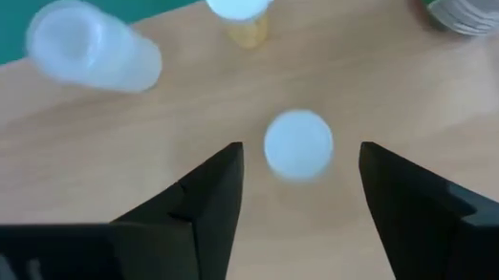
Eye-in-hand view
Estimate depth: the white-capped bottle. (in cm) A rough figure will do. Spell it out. eleven centimetres
